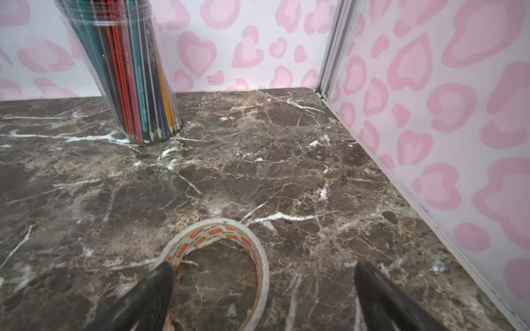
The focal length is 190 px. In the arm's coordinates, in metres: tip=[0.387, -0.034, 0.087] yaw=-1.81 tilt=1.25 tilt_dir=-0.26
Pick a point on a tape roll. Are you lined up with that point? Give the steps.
Tape roll: at (217, 229)
Going straight down, the gripper lands at: (258, 299)
Offset right in the picture ≈ -0.038 m
Offset up in the picture ≈ 0.054 m
Picture right, in the arm's axes = (cos(yaw), sin(yaw)) = (cos(-1.81), sin(-1.81)) = (-0.237, -0.972)
Picture up, in the arm's axes = (-sin(yaw), cos(yaw)) = (0.972, -0.237)
Move = offset right × picture right + offset up × picture up = -0.038 × (-0.237, -0.972) + 0.054 × (0.972, -0.237) = (0.061, 0.024) m
Target = tip + move = (0.387, -0.034) + (0.061, 0.024) = (0.448, -0.010) m
Length of the move = √(0.061² + 0.024²) = 0.066 m
Lined up (within 0.02 m)? 0.066 ≥ 0.02, so no
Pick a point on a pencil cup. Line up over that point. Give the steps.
Pencil cup: at (123, 71)
Going straight down, the gripper lands at: (258, 299)
Offset right in the picture ≈ -0.152 m
Offset up in the picture ≈ 0.185 m
Picture right, in the arm's axes = (cos(yaw), sin(yaw)) = (cos(-1.81), sin(-1.81)) = (-0.237, -0.972)
Picture up, in the arm's axes = (-sin(yaw), cos(yaw)) = (0.972, -0.237)
Move = offset right × picture right + offset up × picture up = -0.152 × (-0.237, -0.972) + 0.185 × (0.972, -0.237) = (0.216, 0.104) m
Target = tip + move = (0.387, -0.034) + (0.216, 0.104) = (0.603, 0.070) m
Length of the move = √(0.216² + 0.104²) = 0.240 m
Lined up already (within 0.02 m)? 0.240 ≥ 0.02, so no
